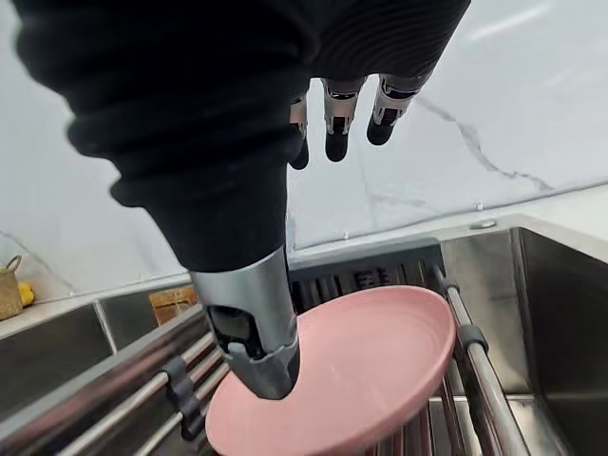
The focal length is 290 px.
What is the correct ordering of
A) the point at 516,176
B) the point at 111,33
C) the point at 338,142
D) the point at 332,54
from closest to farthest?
the point at 111,33 → the point at 332,54 → the point at 338,142 → the point at 516,176

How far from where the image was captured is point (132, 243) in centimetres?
64.0

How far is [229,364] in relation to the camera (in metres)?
0.07

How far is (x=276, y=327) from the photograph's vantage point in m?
0.07

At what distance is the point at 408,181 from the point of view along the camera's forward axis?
0.44m

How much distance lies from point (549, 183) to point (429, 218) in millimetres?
155

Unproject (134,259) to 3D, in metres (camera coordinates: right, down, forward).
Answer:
(-0.367, 0.046, 0.649)

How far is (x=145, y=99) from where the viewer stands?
0.04 meters

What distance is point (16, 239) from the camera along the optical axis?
72.7 centimetres

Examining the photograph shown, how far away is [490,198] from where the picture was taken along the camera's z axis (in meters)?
0.42

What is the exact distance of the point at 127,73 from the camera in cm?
4.1

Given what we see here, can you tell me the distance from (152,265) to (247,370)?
0.65 m

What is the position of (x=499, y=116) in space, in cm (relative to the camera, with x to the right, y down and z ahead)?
(27.1, -16.5, 38.4)

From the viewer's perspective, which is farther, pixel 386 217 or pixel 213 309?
pixel 386 217

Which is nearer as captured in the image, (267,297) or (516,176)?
(267,297)

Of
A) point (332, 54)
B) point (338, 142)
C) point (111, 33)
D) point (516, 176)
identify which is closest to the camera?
point (111, 33)

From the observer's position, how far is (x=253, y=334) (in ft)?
0.22

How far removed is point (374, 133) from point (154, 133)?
19.3cm

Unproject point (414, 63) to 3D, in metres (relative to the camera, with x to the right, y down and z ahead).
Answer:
(0.028, -0.043, 0.069)

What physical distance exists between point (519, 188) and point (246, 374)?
47.5cm

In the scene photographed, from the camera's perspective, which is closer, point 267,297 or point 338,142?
point 267,297

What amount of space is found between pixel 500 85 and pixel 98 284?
87.1 centimetres

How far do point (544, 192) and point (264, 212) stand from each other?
49.1 cm
